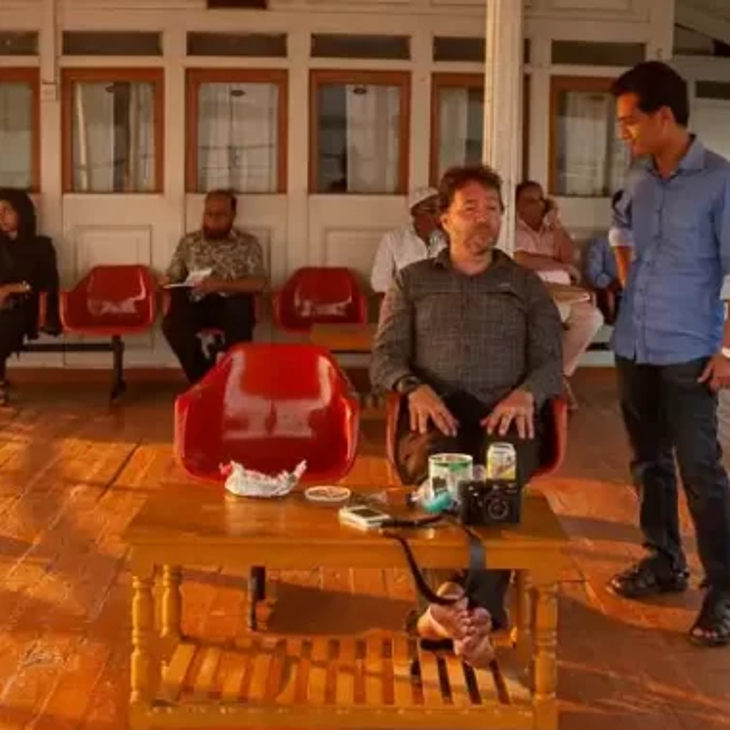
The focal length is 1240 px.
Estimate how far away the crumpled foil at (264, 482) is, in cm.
325.4
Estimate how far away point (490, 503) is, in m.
3.02
